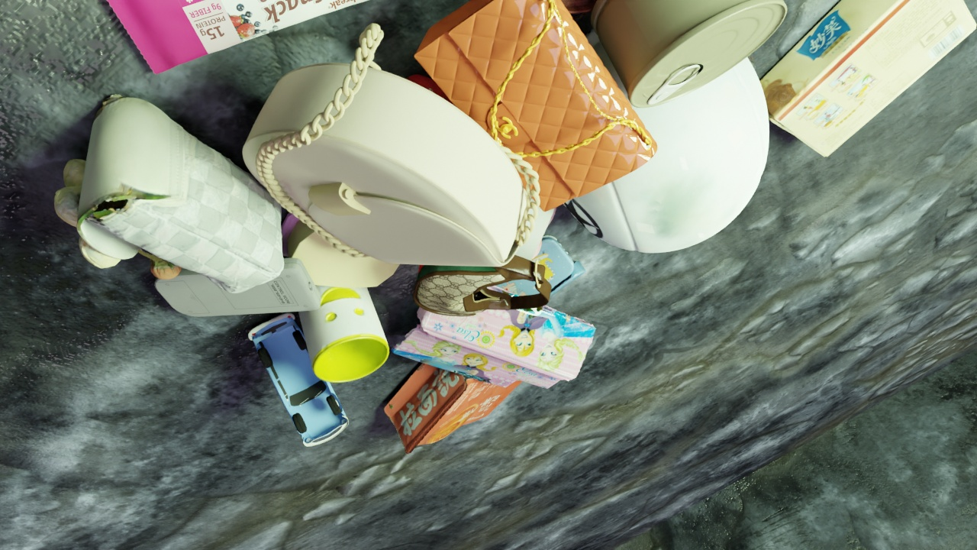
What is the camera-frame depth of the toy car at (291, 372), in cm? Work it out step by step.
Opposite edges: (268, 320), (330, 440)
Actual size across the line of sight ≈ 15.5 cm
Apparent size = √((330 − 268)² + (440 − 320)²) = 135 px
Focal length ≈ 700 px
Depth = focal length × actual size ÷ apparent size = 700 × 15.5 ÷ 135 = 80.4 cm
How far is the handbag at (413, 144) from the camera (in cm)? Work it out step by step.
Opposite edges: (295, 71), (503, 265)
Actual size across the line of sight ≈ 23.2 cm
Apparent size = √((503 − 295)² + (265 − 71)²) = 284 px
Depth = focal length × actual size ÷ apparent size = 700 × 23.2 ÷ 284 = 57.2 cm
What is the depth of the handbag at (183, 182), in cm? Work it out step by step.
Opposite edges: (90, 131), (282, 272)
Actual size across the line of sight ≈ 19.6 cm
Apparent size = √((282 − 90)² + (272 − 131)²) = 238 px
Depth = focal length × actual size ÷ apparent size = 700 × 19.6 ÷ 238 = 57.6 cm
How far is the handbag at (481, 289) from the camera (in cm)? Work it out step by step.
Opposite edges: (413, 294), (549, 281)
Actual size across the line of sight ≈ 14.0 cm
Apparent size = √((549 − 413)² + (294 − 281)²) = 137 px
Depth = focal length × actual size ÷ apparent size = 700 × 14.0 ÷ 137 = 71.5 cm
